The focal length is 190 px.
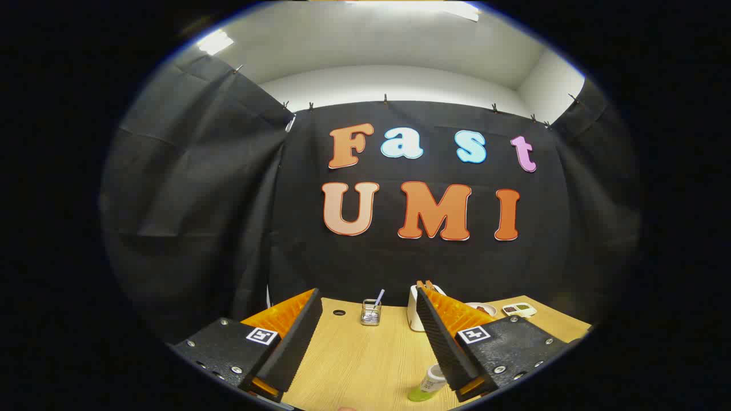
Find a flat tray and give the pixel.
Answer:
[519, 310]

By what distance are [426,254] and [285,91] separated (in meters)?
1.91

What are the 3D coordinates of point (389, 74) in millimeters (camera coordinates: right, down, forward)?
(167, -1348, 1154)

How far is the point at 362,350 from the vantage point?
42.0 centimetres

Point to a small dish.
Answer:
(482,309)

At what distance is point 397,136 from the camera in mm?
987

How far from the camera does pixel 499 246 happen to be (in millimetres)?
795

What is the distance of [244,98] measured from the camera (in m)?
0.69

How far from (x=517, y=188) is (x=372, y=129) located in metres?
0.95

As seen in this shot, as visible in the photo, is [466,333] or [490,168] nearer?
[466,333]

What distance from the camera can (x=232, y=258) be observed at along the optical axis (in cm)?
67.6

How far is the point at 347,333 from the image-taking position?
1.732 ft

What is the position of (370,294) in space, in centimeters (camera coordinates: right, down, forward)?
(0.4, 46.1, 84.6)

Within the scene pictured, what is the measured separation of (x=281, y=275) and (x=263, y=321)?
37.93 inches

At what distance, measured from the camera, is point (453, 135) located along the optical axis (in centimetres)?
94.2

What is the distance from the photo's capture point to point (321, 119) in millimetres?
1088

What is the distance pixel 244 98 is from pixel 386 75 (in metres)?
1.14

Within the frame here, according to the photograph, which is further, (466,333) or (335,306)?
(335,306)

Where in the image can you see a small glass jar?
(370, 313)

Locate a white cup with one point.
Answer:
[435,376]

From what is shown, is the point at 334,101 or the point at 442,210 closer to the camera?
the point at 442,210
